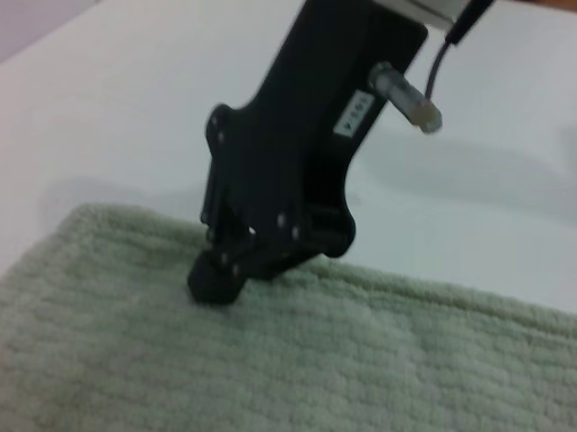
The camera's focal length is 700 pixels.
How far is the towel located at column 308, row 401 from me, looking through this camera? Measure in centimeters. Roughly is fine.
27 centimeters
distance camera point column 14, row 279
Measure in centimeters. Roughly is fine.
30 centimeters
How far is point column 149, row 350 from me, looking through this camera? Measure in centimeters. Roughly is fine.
28 centimeters
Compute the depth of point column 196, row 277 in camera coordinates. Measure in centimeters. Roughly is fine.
29 centimeters
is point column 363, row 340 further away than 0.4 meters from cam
No
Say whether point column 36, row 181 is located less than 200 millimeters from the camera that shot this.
No
